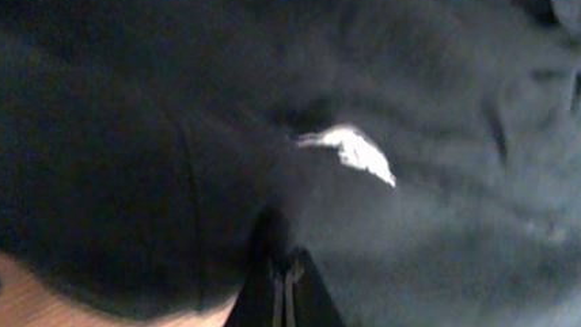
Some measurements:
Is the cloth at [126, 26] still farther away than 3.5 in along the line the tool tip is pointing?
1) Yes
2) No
2
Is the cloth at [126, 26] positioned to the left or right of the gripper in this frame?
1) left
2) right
1
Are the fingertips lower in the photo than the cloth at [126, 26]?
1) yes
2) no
1
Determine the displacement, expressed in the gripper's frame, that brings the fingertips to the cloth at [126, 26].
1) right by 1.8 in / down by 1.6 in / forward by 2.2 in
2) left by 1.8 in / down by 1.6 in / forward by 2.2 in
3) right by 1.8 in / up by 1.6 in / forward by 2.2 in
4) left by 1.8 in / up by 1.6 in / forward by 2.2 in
4
